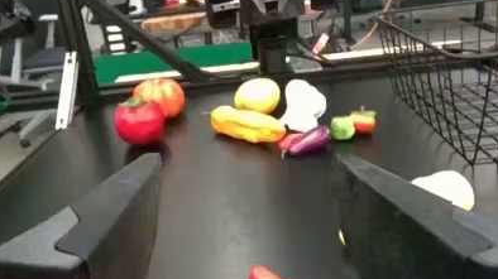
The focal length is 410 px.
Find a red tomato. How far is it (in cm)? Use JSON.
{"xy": [139, 114], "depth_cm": 55.2}
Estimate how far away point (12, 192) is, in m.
0.500
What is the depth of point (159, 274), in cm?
33.7
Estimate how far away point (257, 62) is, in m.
0.852
